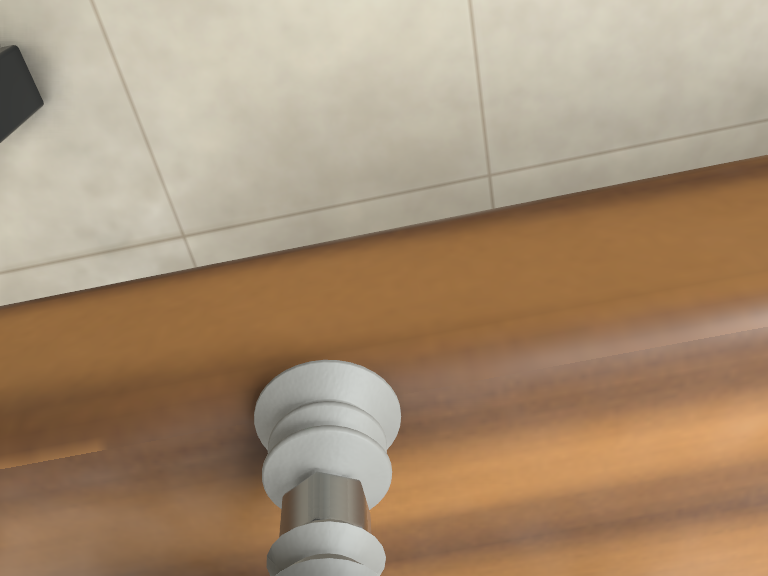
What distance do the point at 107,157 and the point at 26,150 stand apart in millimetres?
93

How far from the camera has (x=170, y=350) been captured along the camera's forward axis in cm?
13.4

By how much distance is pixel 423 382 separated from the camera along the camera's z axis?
11.9 cm

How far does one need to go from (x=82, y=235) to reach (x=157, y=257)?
9.5 cm

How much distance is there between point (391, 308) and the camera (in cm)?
13.2

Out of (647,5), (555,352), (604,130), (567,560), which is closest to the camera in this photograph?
(555,352)

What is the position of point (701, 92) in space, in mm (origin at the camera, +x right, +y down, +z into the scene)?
(384, -236, 838)

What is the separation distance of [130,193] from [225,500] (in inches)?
31.54

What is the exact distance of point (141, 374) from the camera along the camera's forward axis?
0.129 meters

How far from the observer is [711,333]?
0.116 meters

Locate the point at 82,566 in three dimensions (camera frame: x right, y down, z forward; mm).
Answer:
(-59, 54, 135)

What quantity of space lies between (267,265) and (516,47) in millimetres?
718

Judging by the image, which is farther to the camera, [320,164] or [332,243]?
[320,164]

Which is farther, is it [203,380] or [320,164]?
[320,164]

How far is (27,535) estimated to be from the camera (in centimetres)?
12.9

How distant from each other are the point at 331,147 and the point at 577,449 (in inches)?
29.62

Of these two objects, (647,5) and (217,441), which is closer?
(217,441)

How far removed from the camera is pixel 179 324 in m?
0.141

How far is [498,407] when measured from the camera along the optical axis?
0.120 meters

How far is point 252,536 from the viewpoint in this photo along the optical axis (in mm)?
133

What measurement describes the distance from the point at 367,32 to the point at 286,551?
757mm

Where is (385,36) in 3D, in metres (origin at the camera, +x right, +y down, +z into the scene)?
(0.002, -0.283, 0.780)

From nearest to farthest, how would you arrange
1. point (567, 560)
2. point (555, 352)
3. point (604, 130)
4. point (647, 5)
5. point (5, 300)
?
point (555, 352)
point (567, 560)
point (647, 5)
point (604, 130)
point (5, 300)
